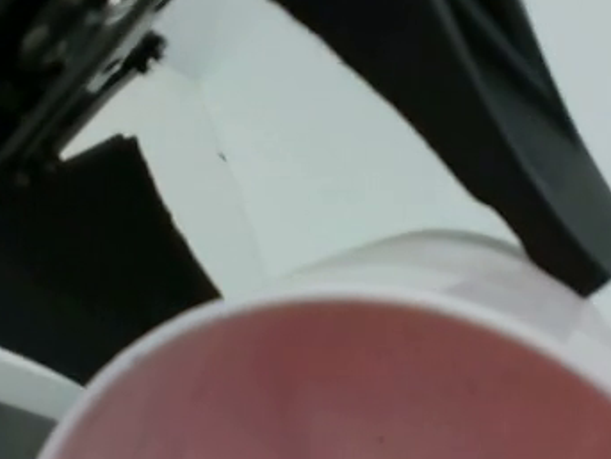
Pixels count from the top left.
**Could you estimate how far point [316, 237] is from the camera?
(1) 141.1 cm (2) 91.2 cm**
2

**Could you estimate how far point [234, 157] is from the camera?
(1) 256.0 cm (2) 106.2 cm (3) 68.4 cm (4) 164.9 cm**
2

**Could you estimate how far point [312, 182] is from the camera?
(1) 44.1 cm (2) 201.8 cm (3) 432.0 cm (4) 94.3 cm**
4

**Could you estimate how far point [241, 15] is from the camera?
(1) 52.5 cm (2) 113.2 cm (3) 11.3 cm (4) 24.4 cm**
2

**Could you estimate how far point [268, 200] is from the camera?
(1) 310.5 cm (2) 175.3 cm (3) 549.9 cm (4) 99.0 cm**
4

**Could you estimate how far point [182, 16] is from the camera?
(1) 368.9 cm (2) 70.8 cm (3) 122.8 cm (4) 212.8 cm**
3

